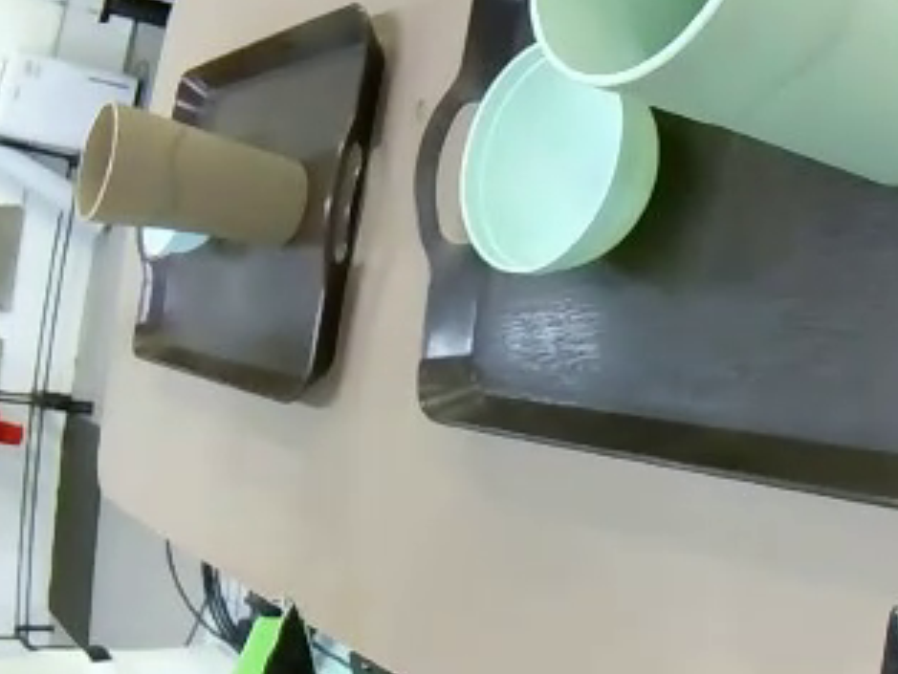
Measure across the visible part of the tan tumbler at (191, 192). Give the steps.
True size ≈ 7.3 cm
Opposite edges: (186, 232), (201, 129)
Apparent size = √((201 − 186)² + (232 − 129)²) = 104 px
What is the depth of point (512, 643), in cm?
53.4
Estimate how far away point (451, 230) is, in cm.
57.1
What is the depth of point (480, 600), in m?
0.557
